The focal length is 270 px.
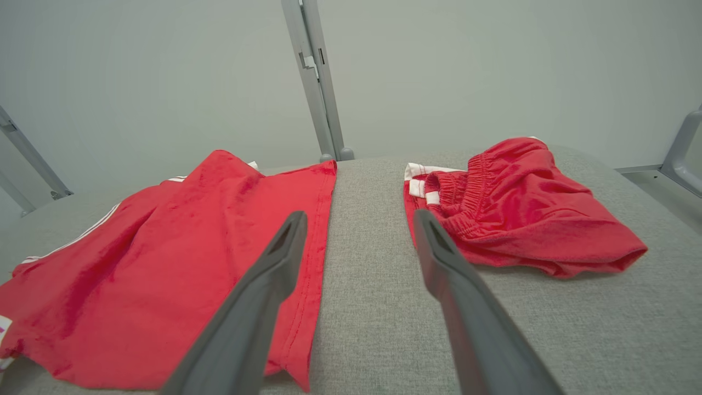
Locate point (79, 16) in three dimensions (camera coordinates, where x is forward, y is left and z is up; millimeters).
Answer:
(591, 637, 426)

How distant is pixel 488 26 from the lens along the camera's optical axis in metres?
0.568

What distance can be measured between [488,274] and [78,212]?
605mm

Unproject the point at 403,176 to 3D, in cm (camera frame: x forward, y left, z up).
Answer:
(35.5, -7.2, 2.5)

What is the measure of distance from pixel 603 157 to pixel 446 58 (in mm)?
537

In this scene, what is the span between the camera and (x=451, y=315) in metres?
0.071

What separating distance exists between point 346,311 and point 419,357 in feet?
0.198

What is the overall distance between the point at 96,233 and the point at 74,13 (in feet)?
2.043

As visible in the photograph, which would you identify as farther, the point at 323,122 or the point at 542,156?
the point at 323,122

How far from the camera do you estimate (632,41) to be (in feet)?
1.823

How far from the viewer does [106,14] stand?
58.8 cm

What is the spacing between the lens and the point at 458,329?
6.6cm

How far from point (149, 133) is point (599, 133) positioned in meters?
1.234

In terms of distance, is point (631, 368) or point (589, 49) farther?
point (589, 49)

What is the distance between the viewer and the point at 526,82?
0.625m

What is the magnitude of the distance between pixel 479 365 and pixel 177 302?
26.1cm

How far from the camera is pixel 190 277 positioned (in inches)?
10.08

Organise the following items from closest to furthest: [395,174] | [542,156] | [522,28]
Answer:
[542,156], [395,174], [522,28]

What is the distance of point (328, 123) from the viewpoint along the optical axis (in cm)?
71.6

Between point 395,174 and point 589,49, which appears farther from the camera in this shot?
point 589,49

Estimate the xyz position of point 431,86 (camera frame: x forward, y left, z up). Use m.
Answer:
(0.647, -0.200, 0.266)

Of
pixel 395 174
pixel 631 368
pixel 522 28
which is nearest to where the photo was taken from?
pixel 631 368

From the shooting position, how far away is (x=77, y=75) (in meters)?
0.673
